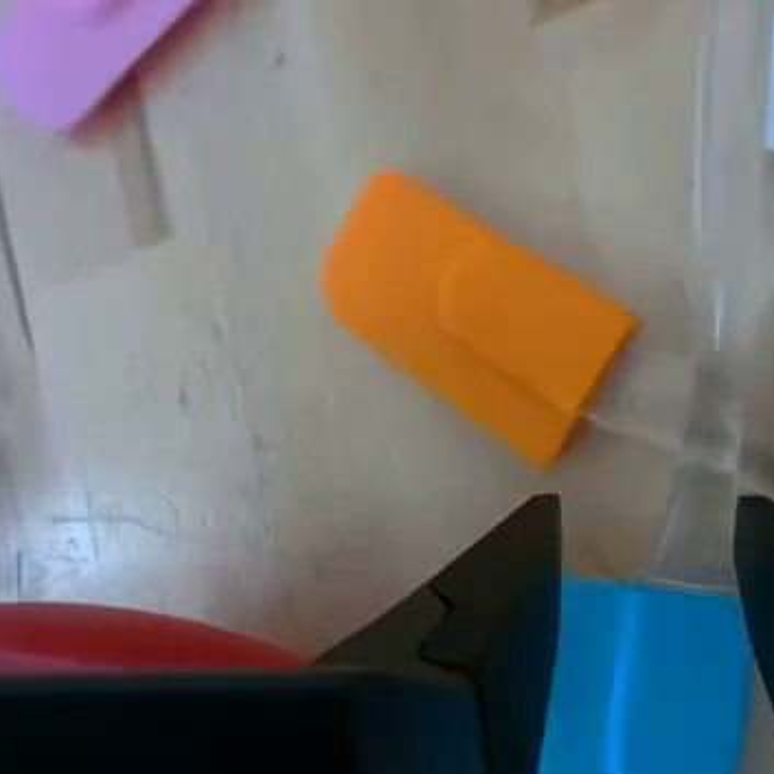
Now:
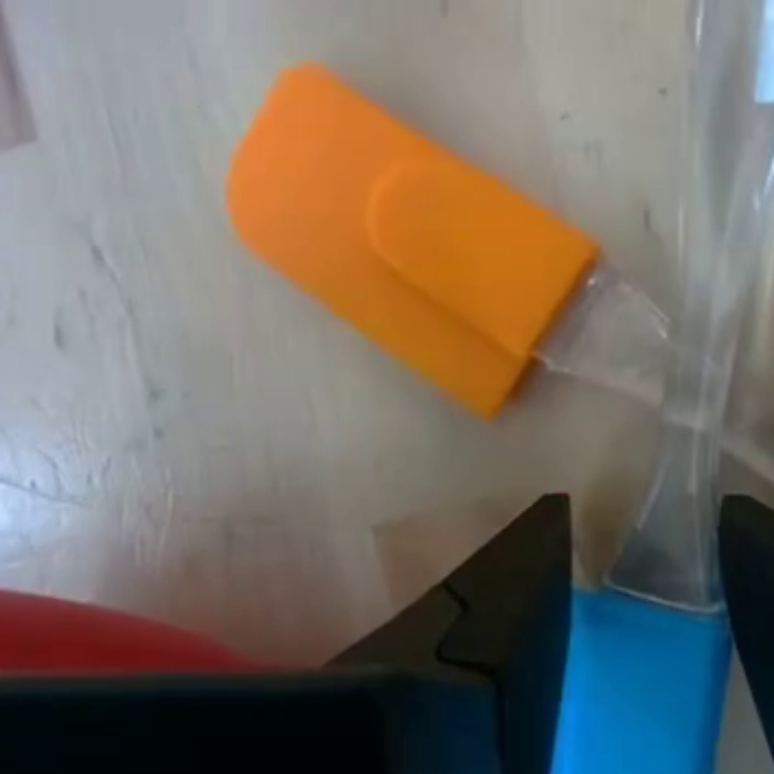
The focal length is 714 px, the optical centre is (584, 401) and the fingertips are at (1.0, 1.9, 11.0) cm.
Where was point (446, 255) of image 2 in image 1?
[508, 331]
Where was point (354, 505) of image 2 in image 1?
[425, 544]
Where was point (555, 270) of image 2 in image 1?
[599, 338]
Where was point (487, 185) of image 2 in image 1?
[544, 272]
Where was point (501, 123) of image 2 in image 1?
[554, 218]
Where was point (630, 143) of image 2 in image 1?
[666, 230]
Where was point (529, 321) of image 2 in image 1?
[577, 383]
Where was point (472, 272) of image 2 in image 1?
[531, 345]
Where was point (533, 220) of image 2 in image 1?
[583, 300]
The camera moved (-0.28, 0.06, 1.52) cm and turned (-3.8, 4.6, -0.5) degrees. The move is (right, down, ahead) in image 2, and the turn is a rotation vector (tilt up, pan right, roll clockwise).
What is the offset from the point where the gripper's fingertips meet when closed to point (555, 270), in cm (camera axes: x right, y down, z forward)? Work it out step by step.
Match in image 1: (599, 338)
Lens distortion: small
Without the rotation = (599, 338) rotated by (3.8, -4.6, 0.5) degrees = (542, 290)
Shift in y = 290 − 270 = 20 px
Pixels from centre = 290 − 401 = -111 px
Depth = (focal length × move down − pixels from centre × move ahead) ÷ shift = (714 × 0.06 − (-111) × 1.52) ÷ 20 = (42.84 − (-168.72)) ÷ 20 = 211.56 ÷ 20 = 10.6 cm
Right of the camera = (x − centre x) × depth ÷ focal length = (555 − 584) × 10.6 ÷ 714 = -0.4 cm
Down from the camera = (y − centre y) × depth ÷ focal length = (270 − 401) × 10.6 ÷ 714 = -1.9 cm
Offset = (right, down, depth) − fingertips = (-0.4, -1.9, 10.6) − (1.0, 1.9, 11.0) = (-1.4, -3.8, -0.4) cm
If I closed now, would that point be between the fingertips? no
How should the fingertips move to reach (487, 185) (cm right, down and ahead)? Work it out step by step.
Match in image 1: (544, 272)
Lens distortion: small
Without the rotation = (544, 272) rotated by (3.8, -4.6, 0.5) degrees = (486, 221)
Shift in y = 221 − 185 = 36 px
Pixels from centre = 221 − 401 = -180 px
Depth = (focal length × move down − pixels from centre × move ahead) ÷ shift = (714 × 0.06 − (-180) × 1.52) ÷ 36 = (42.84 − (-273.6)) ÷ 36 = 316.44 ÷ 36 = 8.8 cm
Right of the camera = (x − centre x) × depth ÷ focal length = (487 − 584) × 8.8 ÷ 714 = -1.2 cm
Down from the camera = (y − centre y) × depth ÷ focal length = (185 − 401) × 8.8 ÷ 714 = -2.7 cm
Offset = (right, down, depth) − fingertips = (-1.2, -2.7, 8.8) − (1.0, 1.9, 11.0) = (-2.2, -4.6, -2.2) cm
If I closed now, would that point be between the fingertips? no
